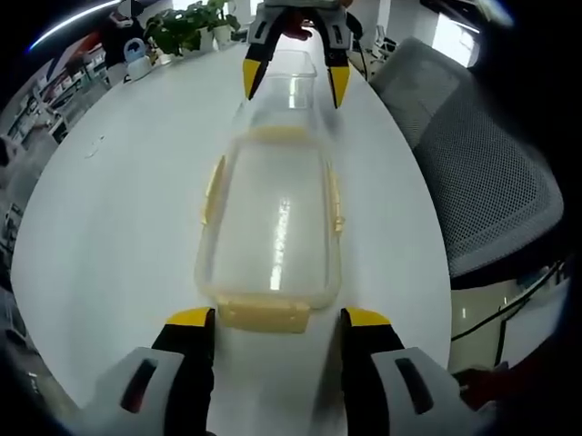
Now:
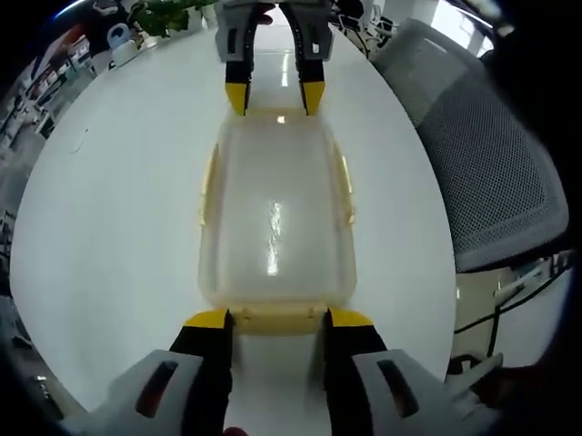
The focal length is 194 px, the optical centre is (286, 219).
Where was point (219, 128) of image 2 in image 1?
[227, 144]
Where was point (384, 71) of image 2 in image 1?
[381, 92]
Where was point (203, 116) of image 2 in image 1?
[213, 132]
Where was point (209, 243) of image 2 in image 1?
[212, 243]
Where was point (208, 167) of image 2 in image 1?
[216, 177]
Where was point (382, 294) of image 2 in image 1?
[373, 297]
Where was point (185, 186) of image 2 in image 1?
[193, 192]
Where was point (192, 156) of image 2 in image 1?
[202, 167]
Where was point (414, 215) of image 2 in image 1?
[405, 224]
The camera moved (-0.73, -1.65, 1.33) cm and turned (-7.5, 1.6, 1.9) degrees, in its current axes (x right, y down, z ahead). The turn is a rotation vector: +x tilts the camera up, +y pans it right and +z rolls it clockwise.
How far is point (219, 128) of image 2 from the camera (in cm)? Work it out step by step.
Match in image 1: (227, 144)
Lens distortion: too large to triangulate
Estimated depth ≈ 17.7 cm
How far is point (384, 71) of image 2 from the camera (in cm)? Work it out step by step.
Match in image 1: (381, 92)
Lens distortion: too large to triangulate
Estimated depth ≈ 27.4 cm
